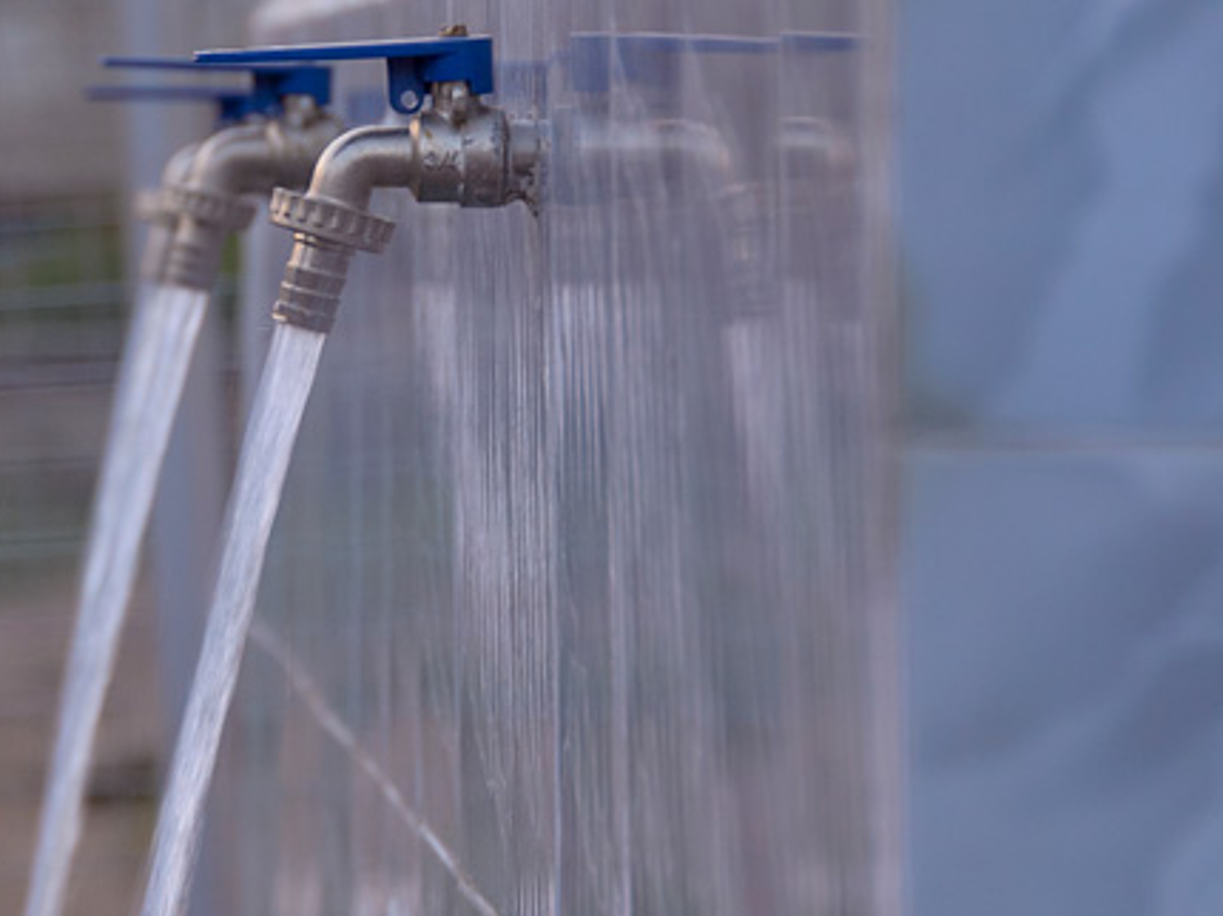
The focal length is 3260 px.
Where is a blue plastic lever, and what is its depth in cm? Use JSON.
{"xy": [396, 55], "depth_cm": 107.0}
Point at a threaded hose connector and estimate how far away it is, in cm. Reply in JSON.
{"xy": [319, 254], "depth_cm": 109.8}
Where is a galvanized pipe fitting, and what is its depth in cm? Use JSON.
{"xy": [396, 160], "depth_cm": 106.7}
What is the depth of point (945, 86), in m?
0.782
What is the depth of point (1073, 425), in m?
0.793
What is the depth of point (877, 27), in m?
0.789
